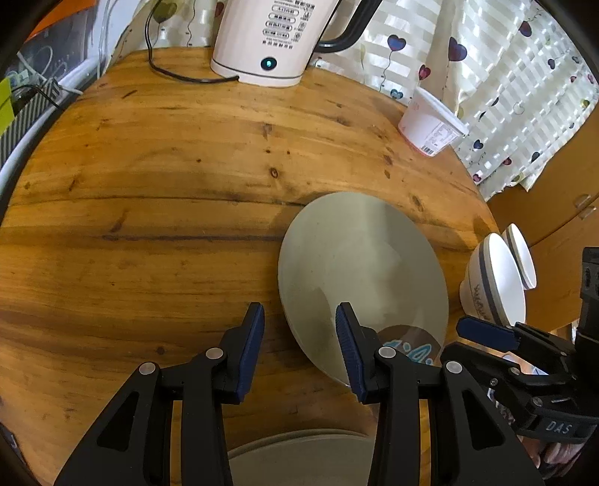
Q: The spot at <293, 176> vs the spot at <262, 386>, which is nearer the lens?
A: spot at <262, 386>
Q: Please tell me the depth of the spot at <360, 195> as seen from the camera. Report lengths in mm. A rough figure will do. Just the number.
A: 181
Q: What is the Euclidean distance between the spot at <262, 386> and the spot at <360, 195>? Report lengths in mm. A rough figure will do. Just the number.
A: 157
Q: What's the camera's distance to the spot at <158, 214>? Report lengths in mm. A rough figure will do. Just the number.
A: 134
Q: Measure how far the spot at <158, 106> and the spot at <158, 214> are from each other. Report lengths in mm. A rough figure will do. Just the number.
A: 144
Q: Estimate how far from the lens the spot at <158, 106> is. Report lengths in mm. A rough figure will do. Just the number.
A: 175
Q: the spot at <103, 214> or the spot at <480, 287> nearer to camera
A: spot at <103, 214>
